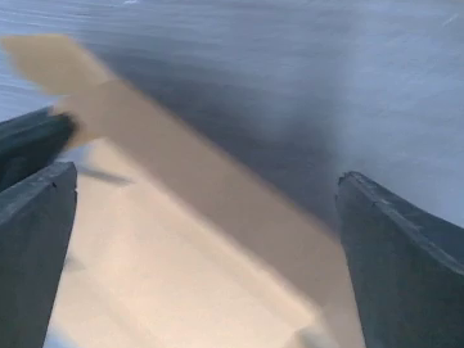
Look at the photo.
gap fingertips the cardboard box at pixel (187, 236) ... 249 millimeters.
